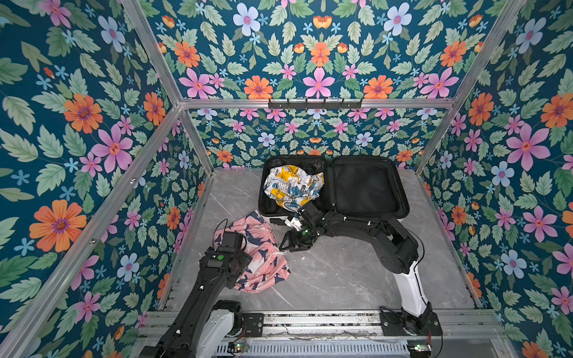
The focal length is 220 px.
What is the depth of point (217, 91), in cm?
91.9
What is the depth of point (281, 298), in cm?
81.1
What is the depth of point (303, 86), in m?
0.899
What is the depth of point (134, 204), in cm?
73.3
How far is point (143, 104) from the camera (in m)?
0.765
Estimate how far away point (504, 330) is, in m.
0.745
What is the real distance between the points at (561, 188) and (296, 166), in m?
0.908
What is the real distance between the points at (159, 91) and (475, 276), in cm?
144.2
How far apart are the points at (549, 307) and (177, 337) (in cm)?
94.8
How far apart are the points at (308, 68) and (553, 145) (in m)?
0.787
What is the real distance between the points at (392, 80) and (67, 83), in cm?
101.4
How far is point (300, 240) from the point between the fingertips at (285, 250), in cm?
10.4
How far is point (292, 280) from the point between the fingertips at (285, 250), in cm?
12.0
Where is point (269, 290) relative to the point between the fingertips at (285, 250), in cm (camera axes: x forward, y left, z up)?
-7.7, 5.1, -12.8
